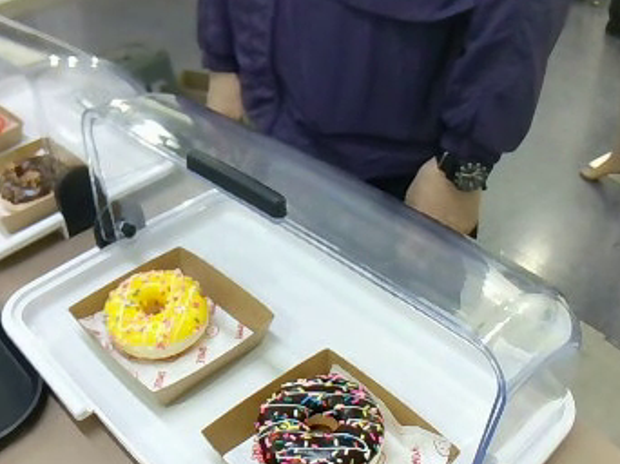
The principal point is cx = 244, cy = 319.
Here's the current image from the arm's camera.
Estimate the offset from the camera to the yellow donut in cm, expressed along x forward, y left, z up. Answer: 57.4, 7.3, 0.8
